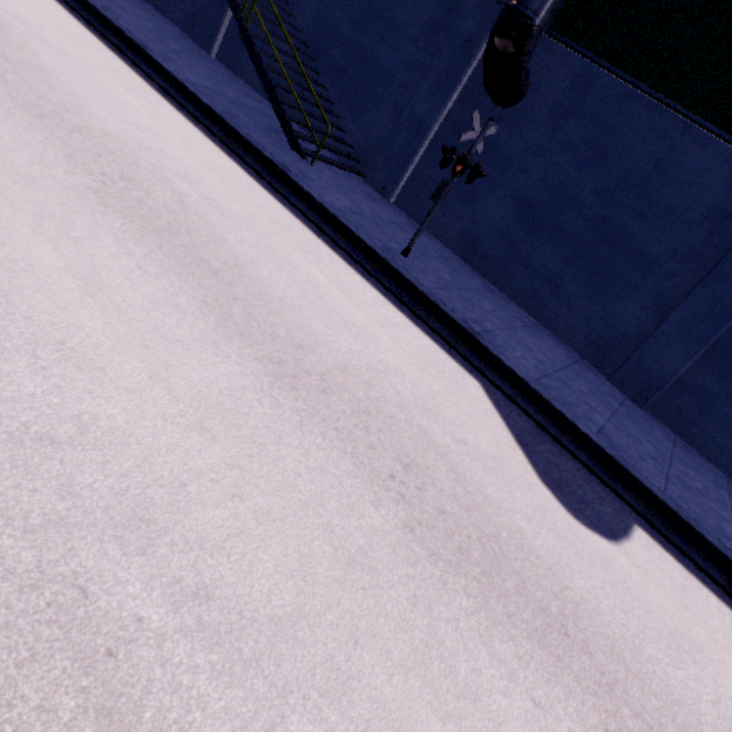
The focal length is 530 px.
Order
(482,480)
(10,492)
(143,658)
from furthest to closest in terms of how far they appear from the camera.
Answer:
(482,480), (10,492), (143,658)

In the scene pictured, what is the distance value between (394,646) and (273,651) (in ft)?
2.75

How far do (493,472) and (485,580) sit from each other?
5.68 ft

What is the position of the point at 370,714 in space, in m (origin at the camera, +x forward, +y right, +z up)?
(2.87, 0.03, -1.92)

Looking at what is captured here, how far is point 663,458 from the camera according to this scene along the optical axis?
9.02 meters

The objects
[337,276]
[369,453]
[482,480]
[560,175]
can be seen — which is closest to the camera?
[369,453]

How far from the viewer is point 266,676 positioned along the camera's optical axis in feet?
9.02

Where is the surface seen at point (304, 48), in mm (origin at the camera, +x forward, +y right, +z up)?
(15140, -1665, 8816)

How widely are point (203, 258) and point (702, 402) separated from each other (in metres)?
10.1

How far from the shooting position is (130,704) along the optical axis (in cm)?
235

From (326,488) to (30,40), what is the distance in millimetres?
9516

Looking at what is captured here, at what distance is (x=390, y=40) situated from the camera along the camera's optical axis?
1370 cm

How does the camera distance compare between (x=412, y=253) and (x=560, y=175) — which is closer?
(x=412, y=253)

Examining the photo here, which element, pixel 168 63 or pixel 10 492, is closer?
pixel 10 492

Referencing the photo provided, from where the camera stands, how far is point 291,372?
526cm

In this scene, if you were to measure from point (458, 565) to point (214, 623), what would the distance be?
2142mm

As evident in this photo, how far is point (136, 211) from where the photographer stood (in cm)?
624

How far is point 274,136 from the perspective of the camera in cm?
1249

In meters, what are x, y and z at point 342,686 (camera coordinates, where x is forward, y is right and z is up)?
(2.92, -0.12, -1.79)

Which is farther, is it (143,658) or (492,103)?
(492,103)

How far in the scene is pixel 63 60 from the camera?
9243 millimetres

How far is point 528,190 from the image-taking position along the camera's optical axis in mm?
12198

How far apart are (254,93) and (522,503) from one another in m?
14.7
